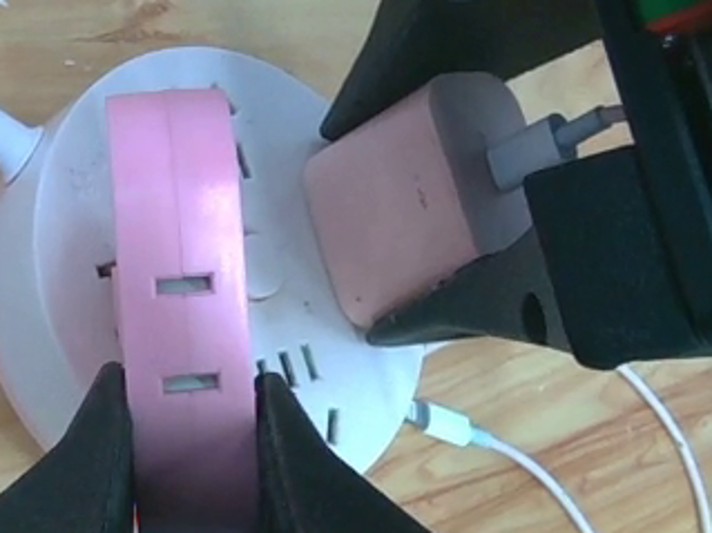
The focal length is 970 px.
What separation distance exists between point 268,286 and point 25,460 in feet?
0.210

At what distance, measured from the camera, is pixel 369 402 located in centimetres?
21.5

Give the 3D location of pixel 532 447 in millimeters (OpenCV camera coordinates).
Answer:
(50, 52, 289)

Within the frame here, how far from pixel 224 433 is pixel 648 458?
22.8 cm

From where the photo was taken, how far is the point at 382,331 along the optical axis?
20.4 cm

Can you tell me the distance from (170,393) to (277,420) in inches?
0.55

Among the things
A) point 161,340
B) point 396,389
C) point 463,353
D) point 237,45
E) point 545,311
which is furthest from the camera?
point 463,353

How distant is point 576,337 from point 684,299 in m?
0.011

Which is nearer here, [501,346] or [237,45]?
[237,45]

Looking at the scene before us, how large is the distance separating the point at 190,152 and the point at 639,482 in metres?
0.236

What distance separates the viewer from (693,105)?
104 mm

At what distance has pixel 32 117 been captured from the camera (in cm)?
21.3

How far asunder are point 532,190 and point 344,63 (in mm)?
176

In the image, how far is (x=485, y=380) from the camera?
0.925 feet

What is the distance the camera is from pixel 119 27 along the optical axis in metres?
0.231

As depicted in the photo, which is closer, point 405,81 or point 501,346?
point 405,81

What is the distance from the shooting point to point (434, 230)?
190 mm

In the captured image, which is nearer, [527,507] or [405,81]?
[405,81]

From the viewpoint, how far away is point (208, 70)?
0.209 meters

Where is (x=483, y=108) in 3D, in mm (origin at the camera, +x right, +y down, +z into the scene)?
(24, -31, 197)

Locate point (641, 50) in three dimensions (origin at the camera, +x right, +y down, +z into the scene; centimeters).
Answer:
(2.8, -2.2, 10.1)

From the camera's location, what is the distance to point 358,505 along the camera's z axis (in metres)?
0.095

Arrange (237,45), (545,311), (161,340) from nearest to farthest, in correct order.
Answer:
1. (161,340)
2. (545,311)
3. (237,45)
